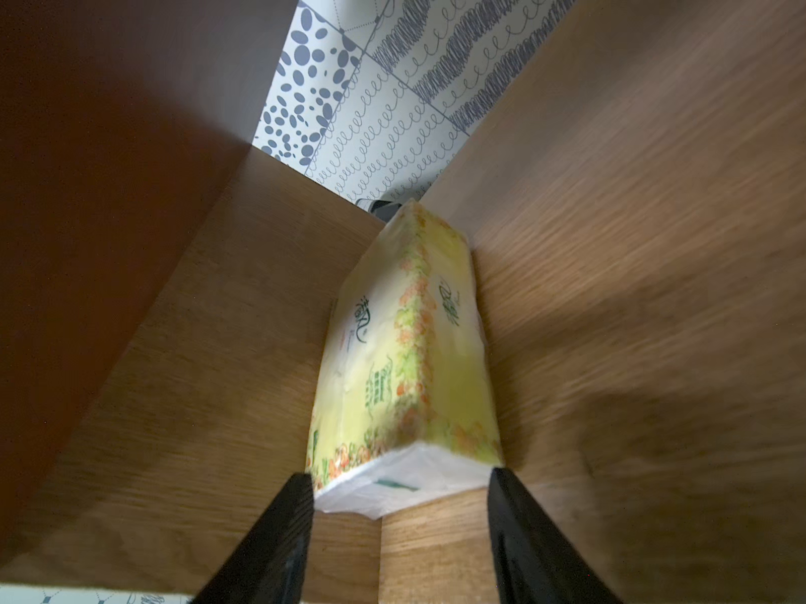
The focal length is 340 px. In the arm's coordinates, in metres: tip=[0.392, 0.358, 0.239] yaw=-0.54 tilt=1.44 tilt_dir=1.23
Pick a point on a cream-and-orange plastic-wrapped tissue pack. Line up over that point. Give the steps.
Cream-and-orange plastic-wrapped tissue pack: pixel (403, 439)
Going straight down, the gripper lands at: (522, 526)
Gap right in the picture: about 0.001 m
Gap up in the picture: about 0.014 m
Picture right, in the arm's axes = (cos(yaw), sin(yaw)) = (cos(-0.54), sin(-0.54)) = (0.858, -0.514)
Picture up, in the arm's axes = (-sin(yaw), cos(yaw)) = (0.514, 0.858)
Move = gap right * picture right + gap up * picture up = 0.001 * (0.858, -0.514) + 0.014 * (0.514, 0.858) = (0.008, 0.011) m
Target = tip + move = (0.392, 0.358) + (0.008, 0.011) = (0.400, 0.369) m
Length of the move = sqrt(0.008^2 + 0.011^2) = 0.014 m
Lined up to begin with (within 0.02 m)? 0.014 < 0.02, so yes
